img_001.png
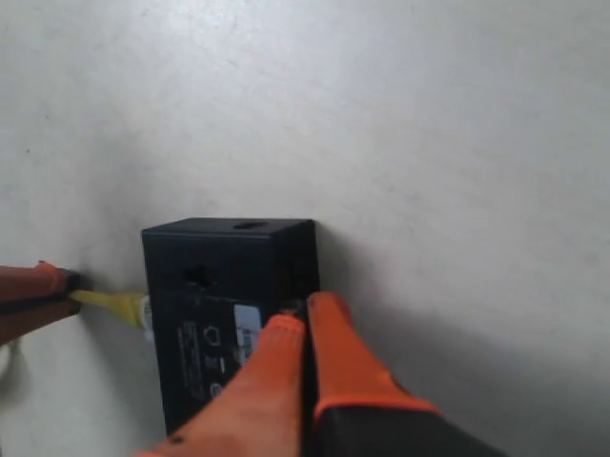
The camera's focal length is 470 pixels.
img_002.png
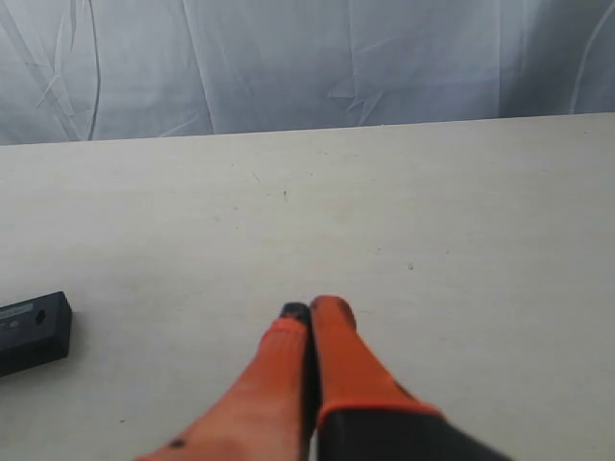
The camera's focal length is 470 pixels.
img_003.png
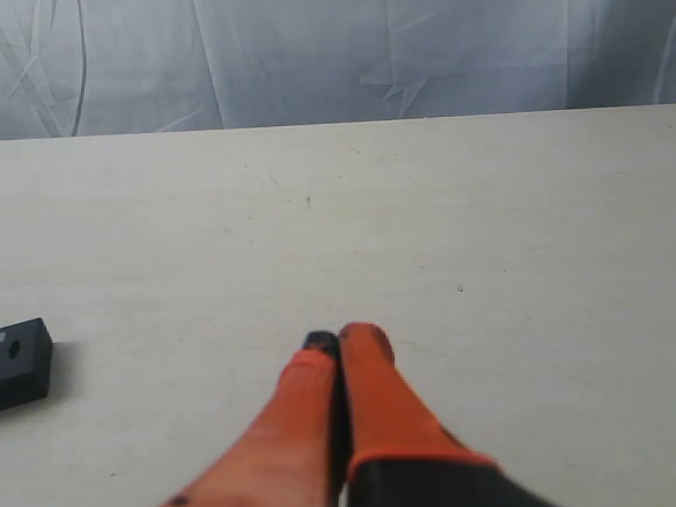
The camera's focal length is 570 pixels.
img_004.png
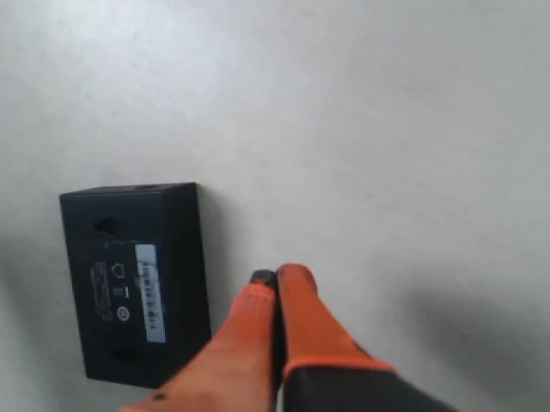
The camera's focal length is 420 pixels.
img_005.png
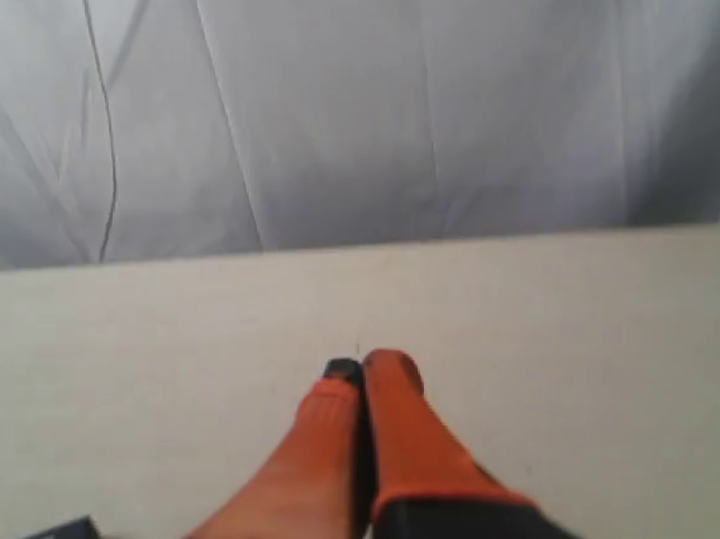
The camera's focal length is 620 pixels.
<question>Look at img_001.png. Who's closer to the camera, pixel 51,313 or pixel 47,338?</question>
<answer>Pixel 51,313</answer>
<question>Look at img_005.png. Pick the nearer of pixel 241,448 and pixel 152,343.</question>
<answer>Pixel 241,448</answer>
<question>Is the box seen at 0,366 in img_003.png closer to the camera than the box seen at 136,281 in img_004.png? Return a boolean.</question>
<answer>False</answer>
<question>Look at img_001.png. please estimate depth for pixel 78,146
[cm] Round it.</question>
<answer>18 cm</answer>
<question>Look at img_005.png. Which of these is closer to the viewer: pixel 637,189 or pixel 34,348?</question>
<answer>Pixel 34,348</answer>
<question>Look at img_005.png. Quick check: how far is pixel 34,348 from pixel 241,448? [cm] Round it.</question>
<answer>27 cm</answer>
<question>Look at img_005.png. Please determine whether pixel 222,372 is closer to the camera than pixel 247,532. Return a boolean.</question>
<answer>False</answer>
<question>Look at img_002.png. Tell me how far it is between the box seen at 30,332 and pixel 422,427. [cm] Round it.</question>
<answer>36 cm</answer>
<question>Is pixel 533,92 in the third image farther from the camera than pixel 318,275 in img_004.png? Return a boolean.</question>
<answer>True</answer>
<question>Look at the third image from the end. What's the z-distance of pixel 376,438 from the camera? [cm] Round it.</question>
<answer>8 cm</answer>
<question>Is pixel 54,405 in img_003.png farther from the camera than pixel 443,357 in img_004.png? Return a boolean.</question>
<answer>True</answer>
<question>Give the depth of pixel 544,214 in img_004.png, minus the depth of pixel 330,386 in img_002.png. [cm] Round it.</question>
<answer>4 cm</answer>
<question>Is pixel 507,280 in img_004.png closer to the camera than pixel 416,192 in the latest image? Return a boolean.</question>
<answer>True</answer>
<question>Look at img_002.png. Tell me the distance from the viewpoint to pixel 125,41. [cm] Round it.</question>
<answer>73 cm</answer>
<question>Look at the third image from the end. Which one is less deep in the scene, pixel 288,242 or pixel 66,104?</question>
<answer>Pixel 288,242</answer>
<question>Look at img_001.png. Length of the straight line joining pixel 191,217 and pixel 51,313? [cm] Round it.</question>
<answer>7 cm</answer>
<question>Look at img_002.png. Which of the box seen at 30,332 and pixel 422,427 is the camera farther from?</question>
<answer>The box seen at 30,332</answer>
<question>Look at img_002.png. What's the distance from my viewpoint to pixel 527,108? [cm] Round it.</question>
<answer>71 cm</answer>
